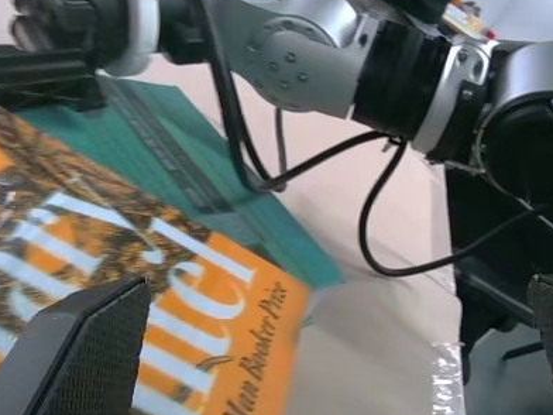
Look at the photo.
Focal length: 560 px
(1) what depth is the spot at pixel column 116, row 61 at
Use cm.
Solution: 26.0 cm from the camera.
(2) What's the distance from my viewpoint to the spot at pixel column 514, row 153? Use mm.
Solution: Close to 273 mm.
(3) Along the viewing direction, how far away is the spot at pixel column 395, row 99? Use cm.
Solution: Looks like 28.5 cm.
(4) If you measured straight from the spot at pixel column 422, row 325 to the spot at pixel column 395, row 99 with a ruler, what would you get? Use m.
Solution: Just about 0.125 m.
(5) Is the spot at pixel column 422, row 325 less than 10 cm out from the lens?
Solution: no
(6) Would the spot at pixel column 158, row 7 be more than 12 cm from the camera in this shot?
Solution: yes
